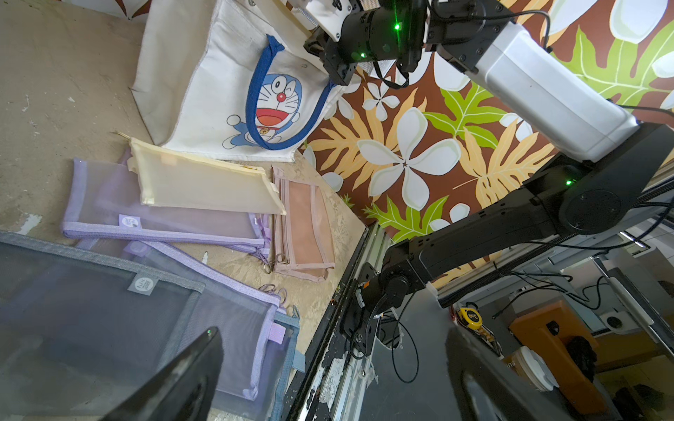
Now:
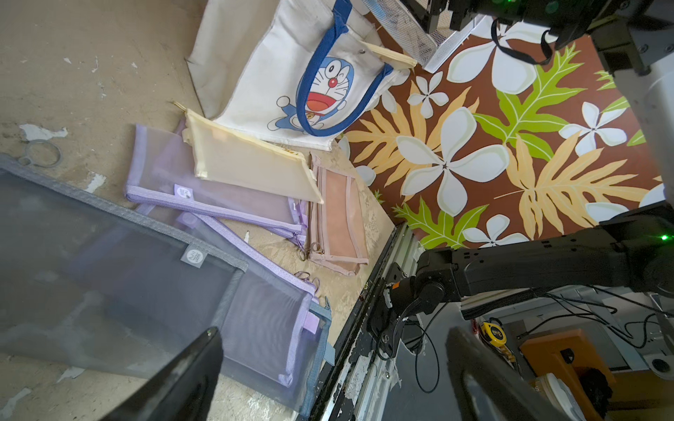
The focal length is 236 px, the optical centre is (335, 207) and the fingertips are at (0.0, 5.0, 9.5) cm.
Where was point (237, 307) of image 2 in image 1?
[195, 329]
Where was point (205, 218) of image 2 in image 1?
[156, 244]
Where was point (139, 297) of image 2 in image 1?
[84, 334]
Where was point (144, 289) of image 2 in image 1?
[89, 325]
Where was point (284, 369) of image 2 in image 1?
[249, 384]
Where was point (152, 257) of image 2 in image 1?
[97, 291]
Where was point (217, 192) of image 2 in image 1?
[169, 217]
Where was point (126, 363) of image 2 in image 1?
[72, 404]
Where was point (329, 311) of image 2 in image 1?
[298, 319]
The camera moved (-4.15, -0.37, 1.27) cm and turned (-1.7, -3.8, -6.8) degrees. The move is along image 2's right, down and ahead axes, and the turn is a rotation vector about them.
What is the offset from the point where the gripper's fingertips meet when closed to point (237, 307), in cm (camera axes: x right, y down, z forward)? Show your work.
In image 1: (195, 329)
Lens distortion: small
Corrected for the turn = (195, 329) rotated by (1.7, 3.8, 6.8) degrees = (205, 300)
Parallax in x = 205 - 237 = -32 px
Pixels from centre = 205 - 335 = -130 px
Depth = (focal length * move right - pixels from centre * move ahead) / parallax = (236 * (-4.15) - (-130) * 1.27) / (-32) = (-979.4 - (-165.1)) / (-32) = -814.3 / (-32) = 25.4 cm
Right of the camera ~ -10.6 cm
Down from the camera ~ 10.1 cm
Offset = (right, down, depth) - fingertips = (-10.6, 10.1, 25.4) - (0.0, 5.0, 9.5) = (-10.6, 5.1, 15.9) cm
If I closed now, would that point be between the fingertips? no
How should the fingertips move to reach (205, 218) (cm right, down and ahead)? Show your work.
In image 1: (156, 244)
Lens distortion: small
Corrected for the turn = (156, 244) rotated by (1.7, 3.8, 6.8) degrees = (177, 216)
Parallax in x = 177 - 205 = -28 px
Pixels from centre = 177 - 335 = -158 px
Depth = (focal length * move right - pixels from centre * move ahead) / parallax = (236 * (-4.15) - (-158) * 1.27) / (-28) = (-979.4 - (-200.66)) / (-28) = -778.74 / (-28) = 27.8 cm
Right of the camera = (x - centre x) * depth / focal length = (205 - 335) * 27.8 / 236 = -15.3 cm
Down from the camera = (y - centre y) * depth / focal length = (218 - 207) * 27.8 / 236 = 1.3 cm
Offset = (right, down, depth) - fingertips = (-15.3, 1.3, 27.8) - (0.0, 5.0, 9.5) = (-15.3, -3.7, 18.3) cm
If I closed now, would that point be between the fingertips? no
